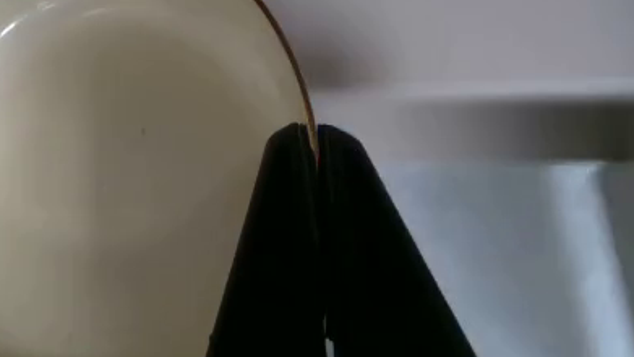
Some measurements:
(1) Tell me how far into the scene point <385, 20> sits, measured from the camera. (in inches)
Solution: It's 9.3 inches away.
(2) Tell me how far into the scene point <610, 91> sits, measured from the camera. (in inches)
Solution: It's 8.8 inches away.
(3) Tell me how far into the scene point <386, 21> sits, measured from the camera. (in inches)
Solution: It's 9.3 inches away.
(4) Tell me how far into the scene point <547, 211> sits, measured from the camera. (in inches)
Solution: It's 24.1 inches away.
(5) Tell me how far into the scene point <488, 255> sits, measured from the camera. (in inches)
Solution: It's 24.2 inches away.
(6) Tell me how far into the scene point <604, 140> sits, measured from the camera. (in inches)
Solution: It's 18.9 inches away.
